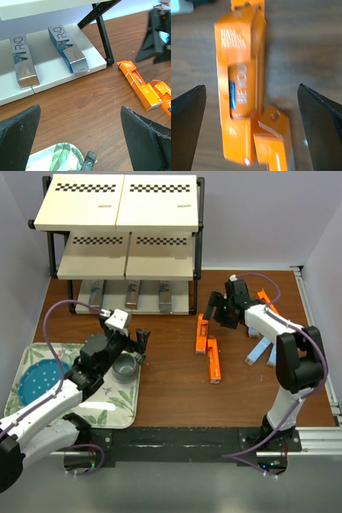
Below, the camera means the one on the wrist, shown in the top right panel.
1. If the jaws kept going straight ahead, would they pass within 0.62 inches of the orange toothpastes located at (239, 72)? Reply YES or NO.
NO
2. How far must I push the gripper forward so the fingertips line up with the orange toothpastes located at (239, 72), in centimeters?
roughly 4 centimeters
